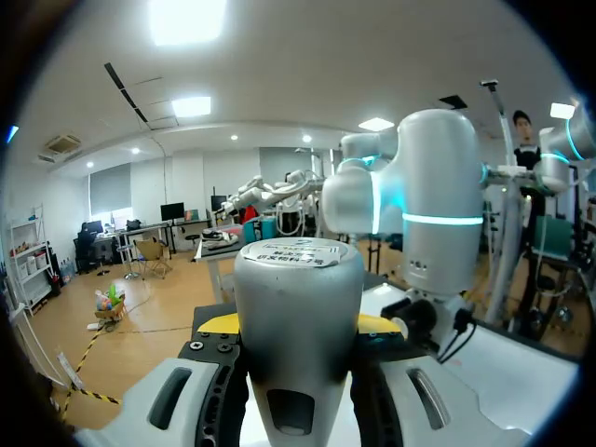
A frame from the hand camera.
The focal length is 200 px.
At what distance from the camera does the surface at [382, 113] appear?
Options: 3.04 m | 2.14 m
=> 3.04 m
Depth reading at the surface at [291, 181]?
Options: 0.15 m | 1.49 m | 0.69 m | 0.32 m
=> 1.49 m
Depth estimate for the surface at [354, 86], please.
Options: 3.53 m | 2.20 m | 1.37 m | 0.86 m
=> 2.20 m
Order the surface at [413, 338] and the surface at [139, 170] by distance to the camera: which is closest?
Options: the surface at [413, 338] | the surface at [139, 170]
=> the surface at [413, 338]
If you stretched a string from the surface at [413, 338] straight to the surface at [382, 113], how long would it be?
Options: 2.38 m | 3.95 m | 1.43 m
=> 3.95 m
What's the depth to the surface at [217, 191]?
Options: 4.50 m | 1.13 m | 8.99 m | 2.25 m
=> 4.50 m
